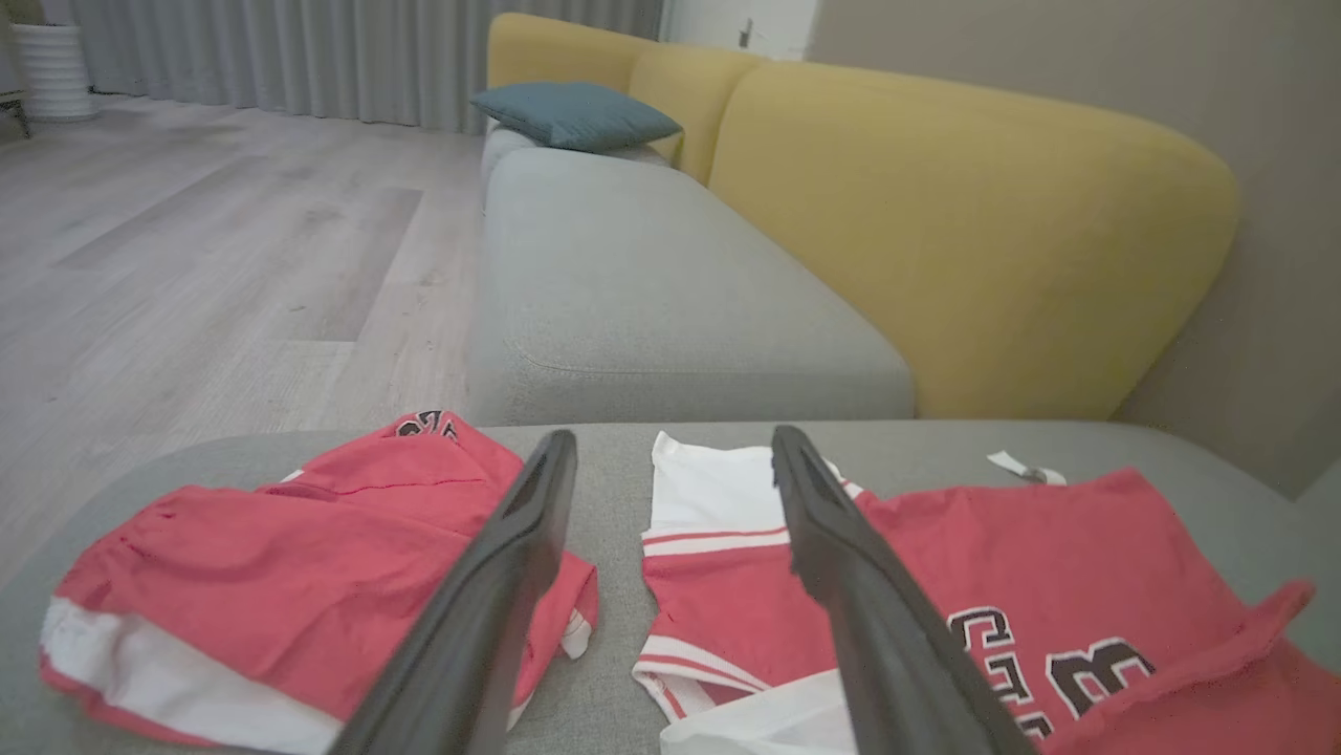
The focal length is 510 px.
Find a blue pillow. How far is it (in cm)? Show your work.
Pixel: (570, 113)
Endpoints: (471, 101), (680, 130)
Span in the image = √((680 - 471)² + (130 - 101)²) = 211 px
Real span ≈ 64.9 cm
Distance from the camera = focal length × real span / span in the image = 510 × 64.9 / 211 = 156.9 cm
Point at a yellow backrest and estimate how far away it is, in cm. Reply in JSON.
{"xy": [942, 209], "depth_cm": 71.4}
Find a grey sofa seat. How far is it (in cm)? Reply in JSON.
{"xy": [650, 273], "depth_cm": 70.6}
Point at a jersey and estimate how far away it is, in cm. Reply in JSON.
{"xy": [942, 566], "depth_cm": 32.0}
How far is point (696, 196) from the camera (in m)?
1.217
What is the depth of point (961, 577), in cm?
31.4
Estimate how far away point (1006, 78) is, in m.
0.960
